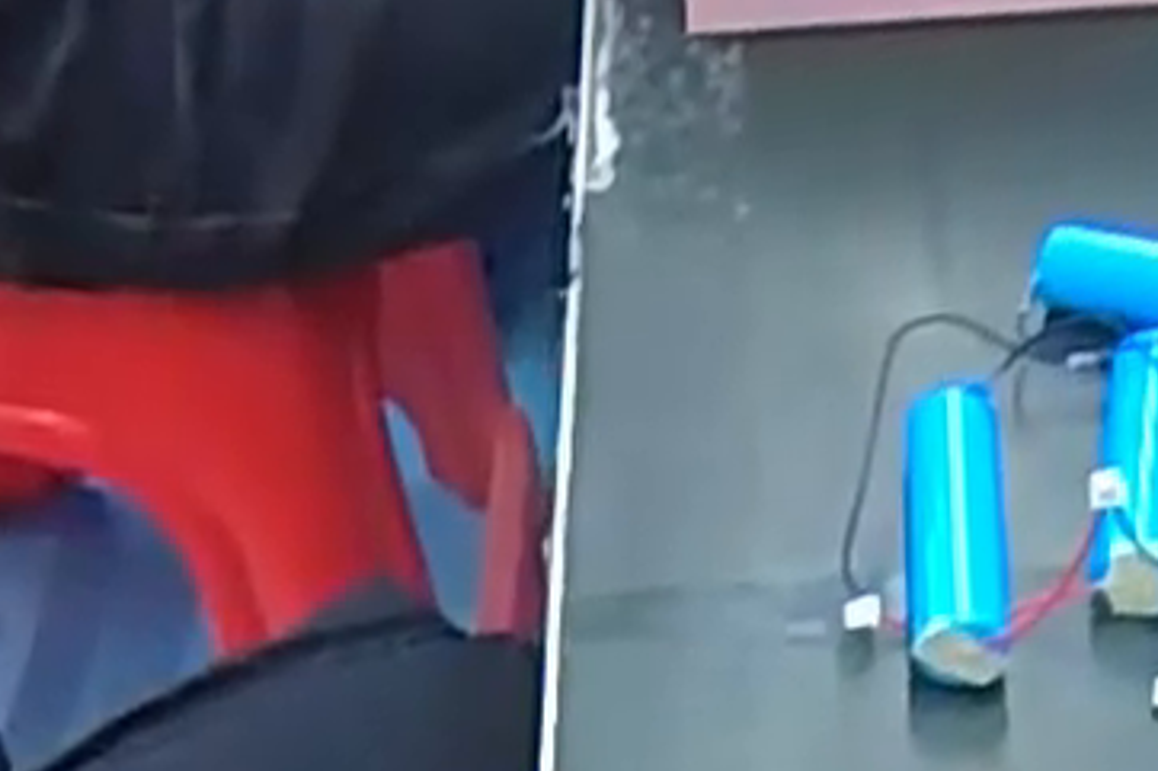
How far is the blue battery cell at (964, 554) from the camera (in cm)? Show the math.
Endpoints: (952, 383), (960, 689)
Actual span ≈ 4.5 cm
Apparent span = sqrt((960 - 952)^2 + (689 - 383)^2) = 306 px
Focal length ≈ 2250 px
Distance from the camera = focal length * actual span / apparent span = 2250 * 4.5 / 306 = 33.1 cm
